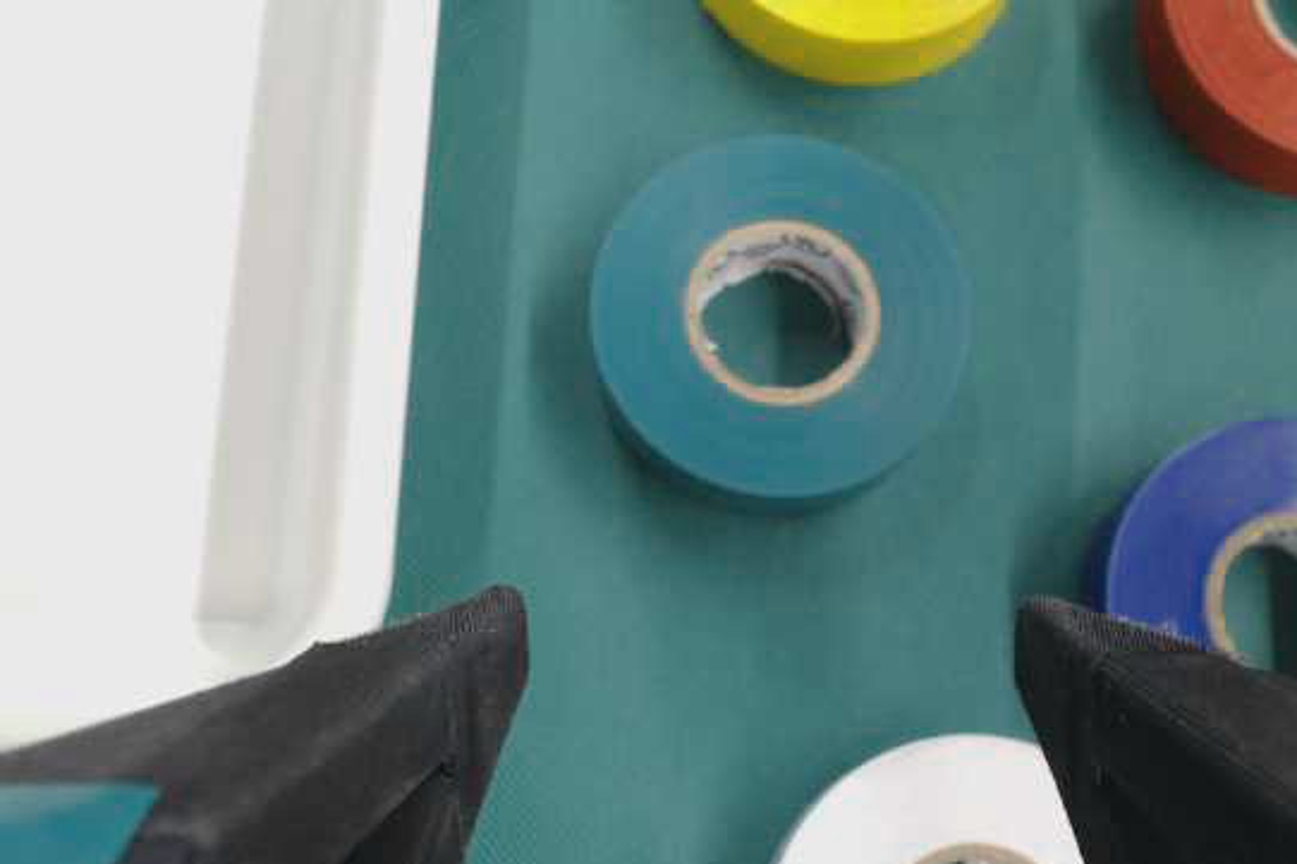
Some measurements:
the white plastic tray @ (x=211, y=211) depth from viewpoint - 29.9 centimetres
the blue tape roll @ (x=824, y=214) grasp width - 7.1 centimetres
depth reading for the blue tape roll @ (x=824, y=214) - 29.2 centimetres
